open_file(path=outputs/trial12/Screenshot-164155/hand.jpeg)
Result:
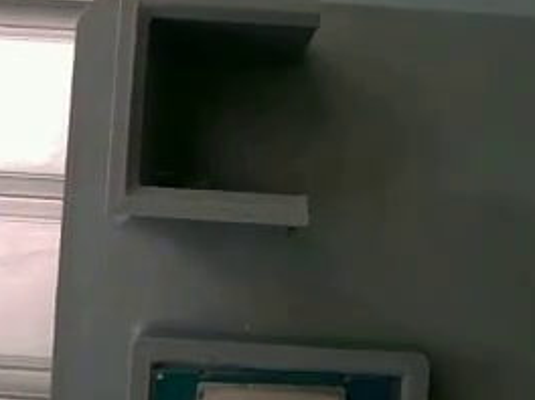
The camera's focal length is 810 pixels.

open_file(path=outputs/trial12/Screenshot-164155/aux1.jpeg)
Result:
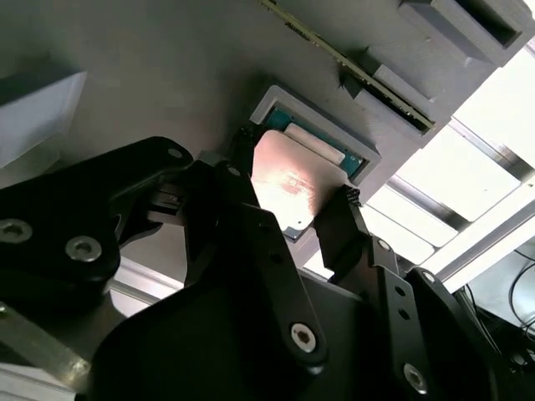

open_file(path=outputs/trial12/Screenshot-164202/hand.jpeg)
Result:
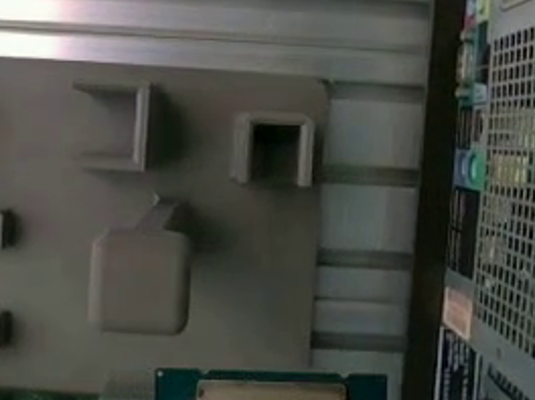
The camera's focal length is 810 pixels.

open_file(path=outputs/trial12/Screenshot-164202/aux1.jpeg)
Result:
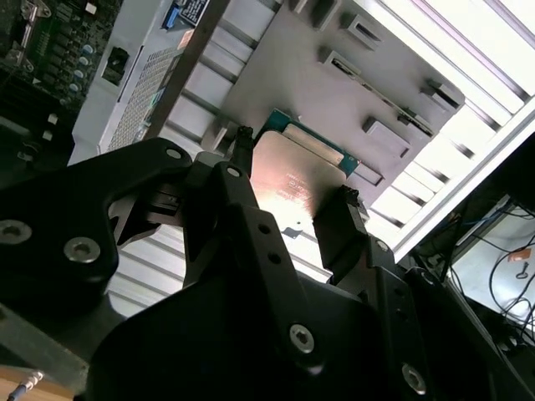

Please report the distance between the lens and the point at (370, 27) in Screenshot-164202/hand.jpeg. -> About 14.9 inches from the camera.
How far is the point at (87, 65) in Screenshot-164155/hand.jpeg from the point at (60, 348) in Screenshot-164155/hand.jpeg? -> Looks like 2.4 inches.
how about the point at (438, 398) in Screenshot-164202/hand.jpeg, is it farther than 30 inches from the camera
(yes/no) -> No
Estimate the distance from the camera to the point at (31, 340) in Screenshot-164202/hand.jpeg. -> The depth is 14.7 inches.
